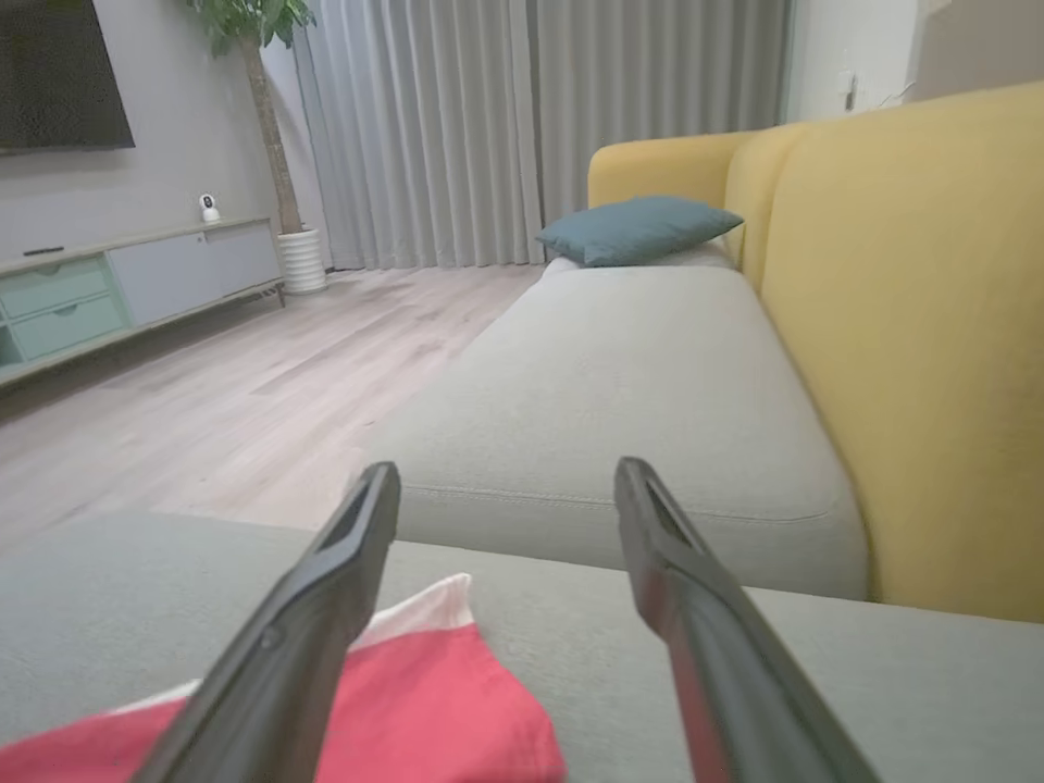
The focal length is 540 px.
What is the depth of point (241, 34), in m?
2.817
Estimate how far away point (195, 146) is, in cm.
280.2
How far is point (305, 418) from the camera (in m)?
1.624
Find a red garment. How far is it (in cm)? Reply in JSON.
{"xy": [438, 719], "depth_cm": 26.0}
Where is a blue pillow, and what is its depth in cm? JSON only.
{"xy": [617, 235], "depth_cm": 149.0}
